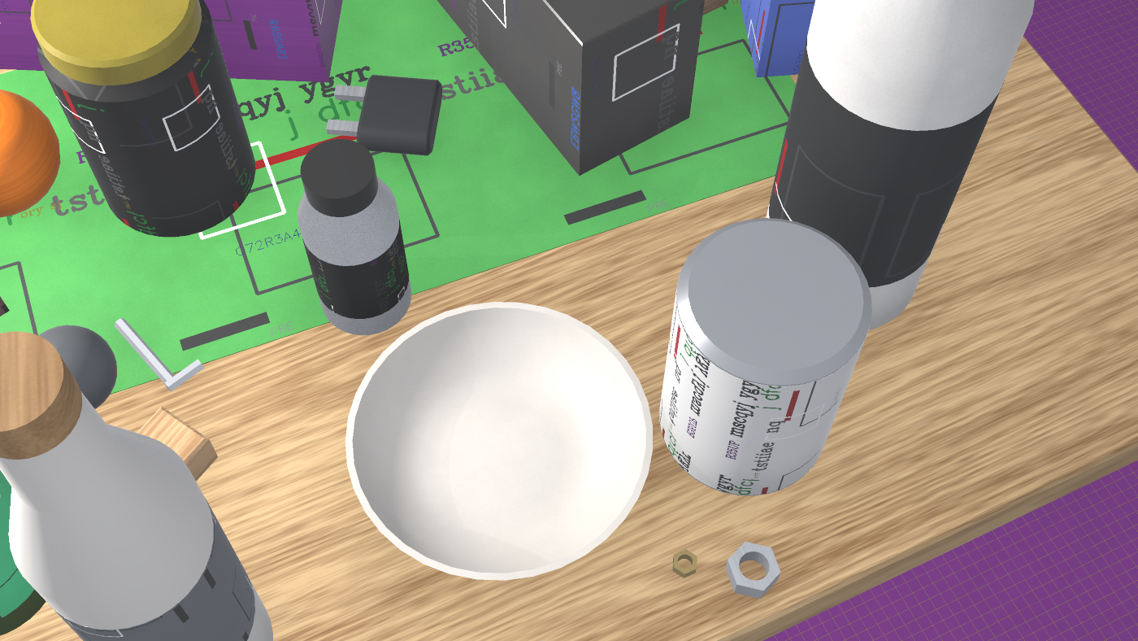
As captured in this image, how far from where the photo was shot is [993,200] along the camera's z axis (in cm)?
68.3

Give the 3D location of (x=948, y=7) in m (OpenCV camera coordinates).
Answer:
(0.128, -0.105, 0.471)

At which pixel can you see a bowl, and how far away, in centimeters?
(499, 441), 61.1 centimeters

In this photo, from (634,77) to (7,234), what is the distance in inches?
12.11

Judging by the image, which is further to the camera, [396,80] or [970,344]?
[396,80]

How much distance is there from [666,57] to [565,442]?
0.186 meters

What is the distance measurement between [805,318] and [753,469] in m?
0.084

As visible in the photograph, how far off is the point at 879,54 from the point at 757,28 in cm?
22.7

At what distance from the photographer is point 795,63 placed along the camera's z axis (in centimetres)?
71.2

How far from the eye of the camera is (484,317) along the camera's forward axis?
2.033 ft

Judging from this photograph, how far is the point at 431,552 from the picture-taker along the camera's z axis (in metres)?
0.568

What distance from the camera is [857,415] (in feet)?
2.045

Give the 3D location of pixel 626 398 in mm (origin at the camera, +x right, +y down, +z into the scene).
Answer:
(25, 34, 603)

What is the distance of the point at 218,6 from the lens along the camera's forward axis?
0.670 metres

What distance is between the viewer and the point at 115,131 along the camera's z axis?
0.591m

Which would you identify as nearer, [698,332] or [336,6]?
[698,332]

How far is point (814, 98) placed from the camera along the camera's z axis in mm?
535
